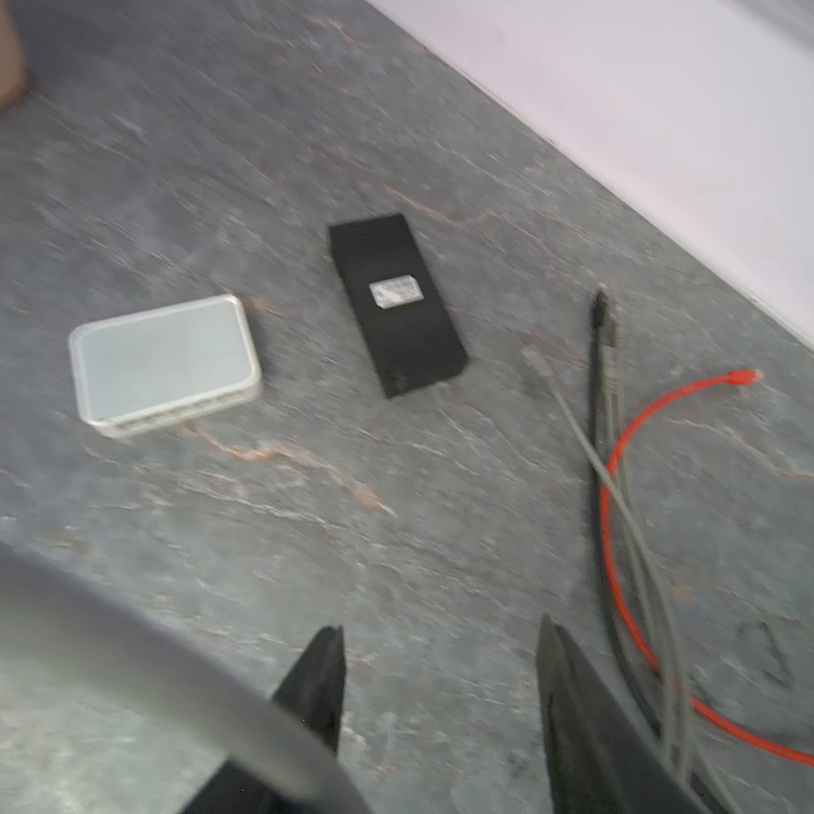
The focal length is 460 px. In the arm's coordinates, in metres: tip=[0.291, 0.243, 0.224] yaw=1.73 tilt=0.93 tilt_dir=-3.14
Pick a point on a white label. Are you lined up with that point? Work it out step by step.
White label: pixel (397, 292)
Going straight down, the gripper lands at: (366, 634)
Gap right in the picture ≈ 0.008 m
Gap up in the picture ≈ 0.227 m
Picture right, in the arm's axes = (cos(yaw), sin(yaw)) = (cos(1.73), sin(1.73)) = (-0.159, 0.987)
Picture up, in the arm's axes = (-sin(yaw), cos(yaw)) = (-0.987, -0.159)
Move = gap right · picture right + gap up · picture up = 0.008 · (-0.159, 0.987) + 0.227 · (-0.987, -0.159) = (-0.225, -0.028) m
Target = tip + move = (0.291, 0.243) + (-0.225, -0.028) = (0.066, 0.215) m
Length of the move = √((-0.225)² + (-0.028)²) = 0.227 m
Lined up (within 0.02 m)? 0.227 ≥ 0.02, so no
